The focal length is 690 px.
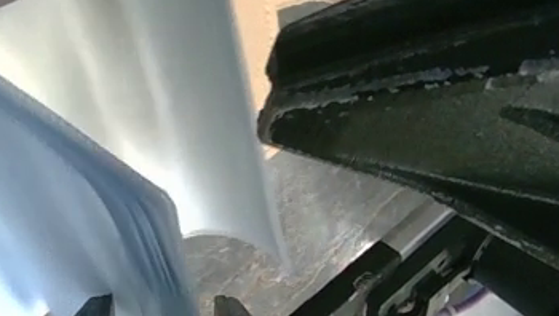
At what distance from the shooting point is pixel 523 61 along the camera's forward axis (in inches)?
3.50

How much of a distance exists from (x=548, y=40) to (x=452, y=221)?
32.3 cm

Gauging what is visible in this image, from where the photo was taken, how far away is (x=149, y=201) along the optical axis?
110 millimetres

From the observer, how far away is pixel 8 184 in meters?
0.139

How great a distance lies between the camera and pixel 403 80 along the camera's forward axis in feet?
0.316

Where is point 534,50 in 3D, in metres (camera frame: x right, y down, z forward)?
(0.030, -0.013, 0.089)

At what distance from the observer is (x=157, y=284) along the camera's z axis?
124mm

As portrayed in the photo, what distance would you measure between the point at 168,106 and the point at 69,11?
36 mm

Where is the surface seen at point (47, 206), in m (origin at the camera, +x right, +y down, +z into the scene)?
(-0.047, 0.010, 0.133)

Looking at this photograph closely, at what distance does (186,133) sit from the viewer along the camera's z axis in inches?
6.96

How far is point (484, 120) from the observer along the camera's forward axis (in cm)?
9.9

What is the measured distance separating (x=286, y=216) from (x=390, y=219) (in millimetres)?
89

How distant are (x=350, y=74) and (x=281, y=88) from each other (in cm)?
1.3

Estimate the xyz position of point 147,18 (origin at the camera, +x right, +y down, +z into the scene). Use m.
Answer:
(-0.030, -0.031, 0.154)

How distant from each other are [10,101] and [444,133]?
0.071m

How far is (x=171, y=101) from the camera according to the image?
0.170 m

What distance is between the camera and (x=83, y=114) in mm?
162

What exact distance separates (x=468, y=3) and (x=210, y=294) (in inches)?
7.18
